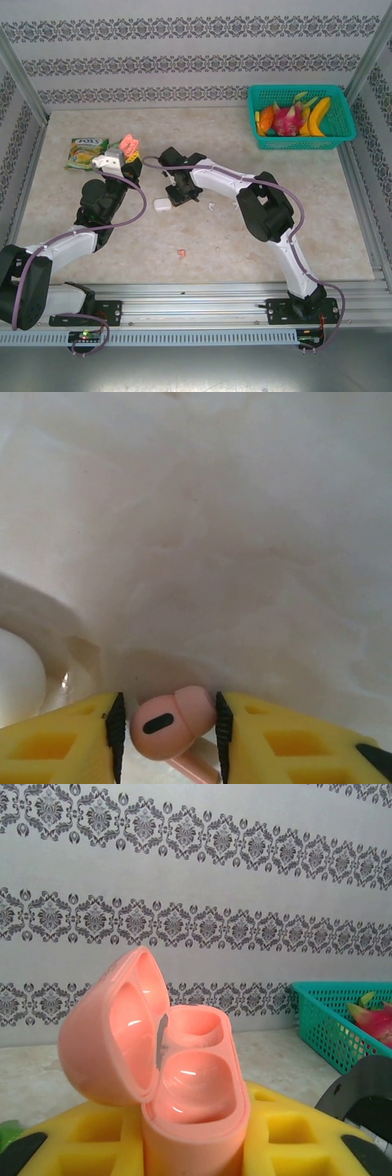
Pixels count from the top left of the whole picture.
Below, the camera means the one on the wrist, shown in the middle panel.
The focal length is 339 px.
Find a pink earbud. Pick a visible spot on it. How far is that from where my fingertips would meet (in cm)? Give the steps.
Where the fingertips would meet: at (171, 709), depth ≈ 9.3 cm
Pink earbud: at (171, 719), depth ≈ 8.6 cm
Ahead = object depth − fingertip depth = 8.6 − 9.3 = -0.7 cm
Right of the fingertips ≈ 0.0 cm
Down from the fingertips ≈ 0.0 cm
Total distance = √(ahead² + right² + down²) = √((-0.7)² + 0.0² + 0.0²) = 0.7 cm
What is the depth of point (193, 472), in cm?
8.1
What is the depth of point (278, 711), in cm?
7.7
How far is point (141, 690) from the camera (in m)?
0.094
